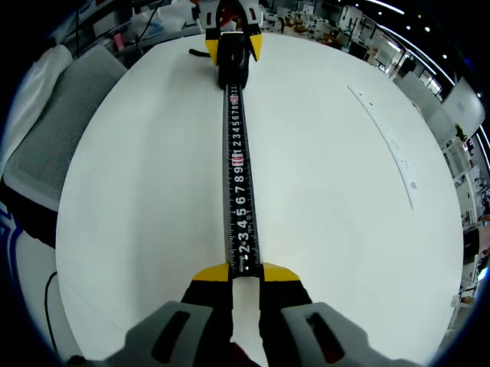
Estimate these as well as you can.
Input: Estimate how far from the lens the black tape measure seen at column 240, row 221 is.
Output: 12.4 cm
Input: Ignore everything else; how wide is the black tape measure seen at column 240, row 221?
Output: 2.2 cm
